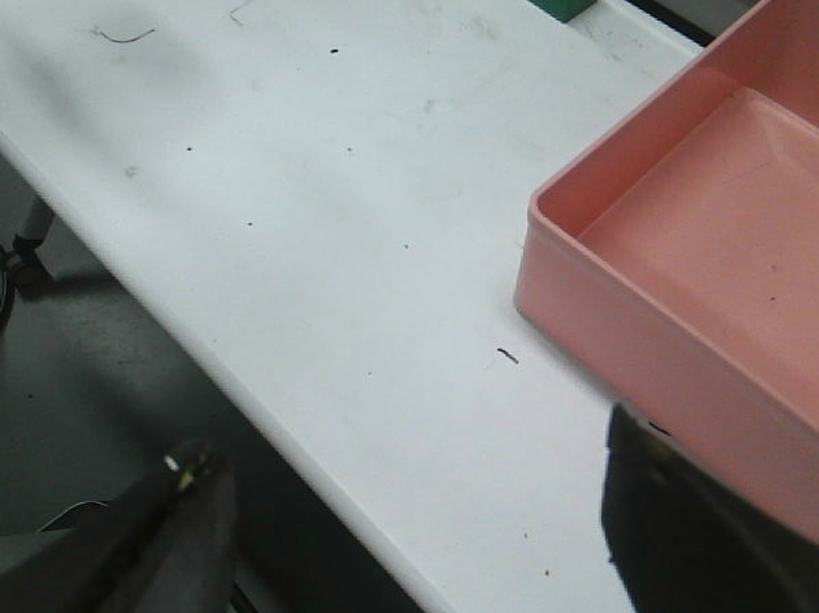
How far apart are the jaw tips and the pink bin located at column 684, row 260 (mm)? 394 millimeters.
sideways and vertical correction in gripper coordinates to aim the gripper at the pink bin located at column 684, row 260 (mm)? Right: 185 millimeters, down: 65 millimeters.
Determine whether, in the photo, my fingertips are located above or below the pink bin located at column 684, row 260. Below.
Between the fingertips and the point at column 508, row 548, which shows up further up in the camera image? The fingertips.
